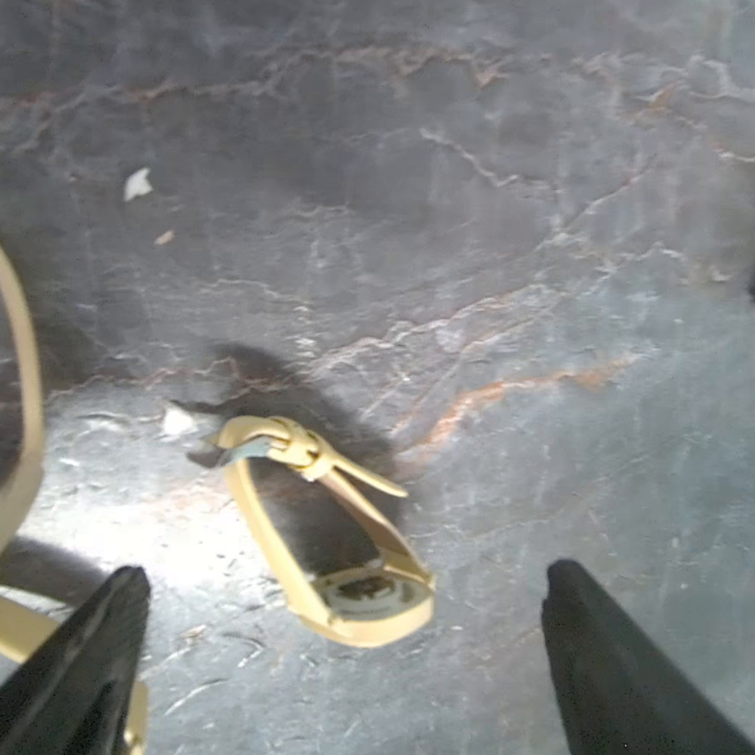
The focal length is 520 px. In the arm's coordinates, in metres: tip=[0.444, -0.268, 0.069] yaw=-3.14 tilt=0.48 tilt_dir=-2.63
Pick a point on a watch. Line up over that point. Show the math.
Watch: at (345, 577)
Where the gripper would land: (265, 456)
Offset right in the picture ≈ 0.022 m
Offset up in the picture ≈ -0.041 m
Picture right, in the arm's axes = (cos(yaw), sin(yaw)) = (cos(-3.14), sin(-3.14)) = (-1.000, -0.002)
Picture up, in the arm's axes = (-sin(yaw), cos(yaw)) = (0.002, -1.000)
Move = offset right · picture right + offset up · picture up = 0.022 · (-1.000, -0.002) + (-0.041) · (0.002, -1.000) = (-0.022, 0.041) m
Goal = tip + move = (0.444, -0.268) + (-0.022, 0.041) = (0.422, -0.227) m
Length of the move = √((-0.022)² + 0.041²) = 0.047 m
Already lined up (within 0.02 m)? 0.047 ≥ 0.02, so no
